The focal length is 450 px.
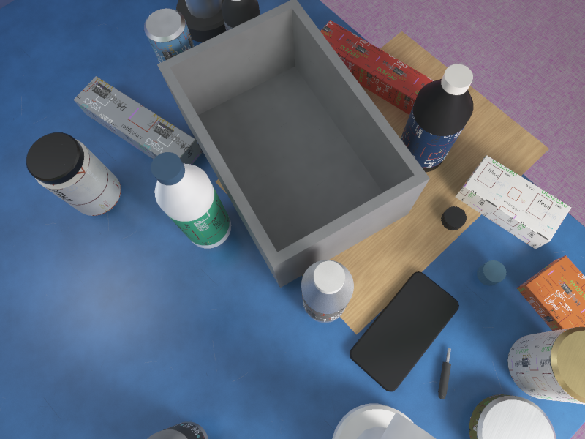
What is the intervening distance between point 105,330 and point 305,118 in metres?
0.40

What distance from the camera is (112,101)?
638mm

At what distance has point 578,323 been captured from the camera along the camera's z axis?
1.734ft

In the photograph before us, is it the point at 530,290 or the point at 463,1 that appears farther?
the point at 463,1

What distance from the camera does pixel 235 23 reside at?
61.5 cm

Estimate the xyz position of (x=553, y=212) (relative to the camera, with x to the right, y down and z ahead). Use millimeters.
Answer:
(329, -9, 561)

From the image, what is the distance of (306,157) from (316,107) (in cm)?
8.3

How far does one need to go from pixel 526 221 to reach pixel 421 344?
0.667 feet

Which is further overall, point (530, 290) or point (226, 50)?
point (226, 50)

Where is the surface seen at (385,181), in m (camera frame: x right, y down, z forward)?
(0.123, -0.050, 0.586)

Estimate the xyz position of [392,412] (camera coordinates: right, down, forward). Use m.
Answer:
(0.112, 0.215, 0.498)

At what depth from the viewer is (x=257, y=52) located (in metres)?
0.62

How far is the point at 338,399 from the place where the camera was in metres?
0.54

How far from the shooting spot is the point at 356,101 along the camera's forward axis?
0.54 metres

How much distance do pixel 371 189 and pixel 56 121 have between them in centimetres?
48.4

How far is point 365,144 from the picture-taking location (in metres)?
0.59

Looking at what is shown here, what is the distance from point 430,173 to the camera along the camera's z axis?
0.63 m

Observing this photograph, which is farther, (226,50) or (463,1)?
(463,1)

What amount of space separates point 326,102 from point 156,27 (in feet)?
0.81

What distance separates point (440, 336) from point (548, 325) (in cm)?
13.4

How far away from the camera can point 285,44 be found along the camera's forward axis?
0.63 meters
